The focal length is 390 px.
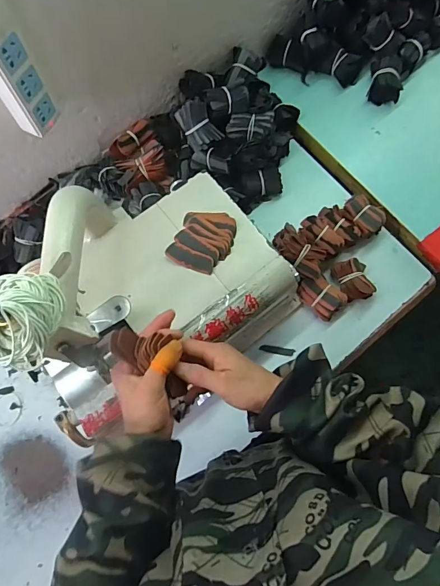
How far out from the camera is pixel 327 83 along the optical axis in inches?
29.19

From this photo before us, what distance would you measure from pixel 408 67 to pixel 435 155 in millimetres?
176

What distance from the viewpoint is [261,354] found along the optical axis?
2.086 ft

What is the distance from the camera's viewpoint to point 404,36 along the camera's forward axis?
70.2cm

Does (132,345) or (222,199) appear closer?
(132,345)

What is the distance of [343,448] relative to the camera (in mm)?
385

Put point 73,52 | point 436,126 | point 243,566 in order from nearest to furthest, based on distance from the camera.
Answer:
point 243,566
point 73,52
point 436,126

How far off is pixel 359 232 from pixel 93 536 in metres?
0.554

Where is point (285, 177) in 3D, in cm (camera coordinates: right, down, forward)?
(12.5, -22.0, 72.1)

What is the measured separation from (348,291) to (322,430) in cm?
30.1

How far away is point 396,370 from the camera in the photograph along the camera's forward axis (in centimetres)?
143.1

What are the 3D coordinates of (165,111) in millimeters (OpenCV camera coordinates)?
(-98, -332, 705)

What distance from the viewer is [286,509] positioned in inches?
13.12

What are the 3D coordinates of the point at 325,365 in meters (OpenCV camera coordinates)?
(0.116, 0.078, 0.419)

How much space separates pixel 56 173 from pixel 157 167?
168 mm

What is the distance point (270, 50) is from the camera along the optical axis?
735 millimetres

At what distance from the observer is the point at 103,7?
0.510 m

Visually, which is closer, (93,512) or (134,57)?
(93,512)

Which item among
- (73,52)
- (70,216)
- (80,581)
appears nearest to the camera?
(80,581)

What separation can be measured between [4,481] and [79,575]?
13.55 inches

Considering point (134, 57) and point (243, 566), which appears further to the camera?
point (134, 57)

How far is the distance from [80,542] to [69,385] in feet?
0.646

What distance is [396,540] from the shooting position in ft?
0.821
